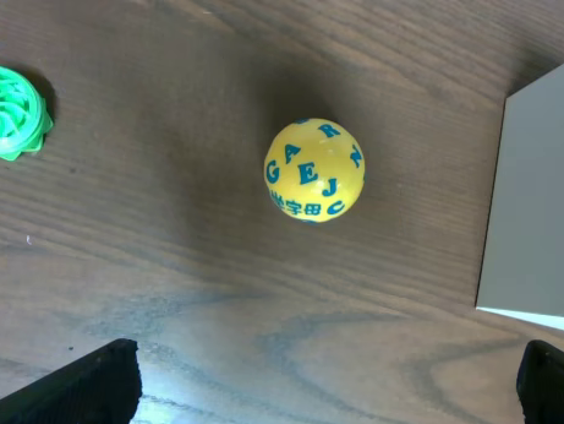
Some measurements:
How much is the width of the smooth yellow ball at <313, 164>? Roughly is fine. Say it as you would aloud. Sixty-one millimetres.
So how far away from us is the smooth yellow ball at <313, 164> in this picture? Roughly is fine. Say it as you would aloud. Two hundred thirty millimetres.
